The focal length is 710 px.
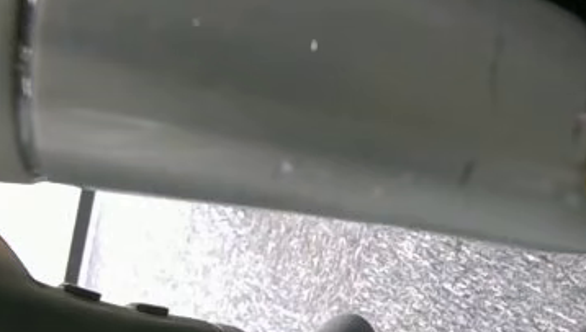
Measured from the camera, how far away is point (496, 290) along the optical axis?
696 mm

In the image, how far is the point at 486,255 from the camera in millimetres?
712

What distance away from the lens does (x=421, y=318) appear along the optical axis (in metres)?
0.777

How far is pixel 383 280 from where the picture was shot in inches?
32.81

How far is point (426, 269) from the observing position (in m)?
0.779
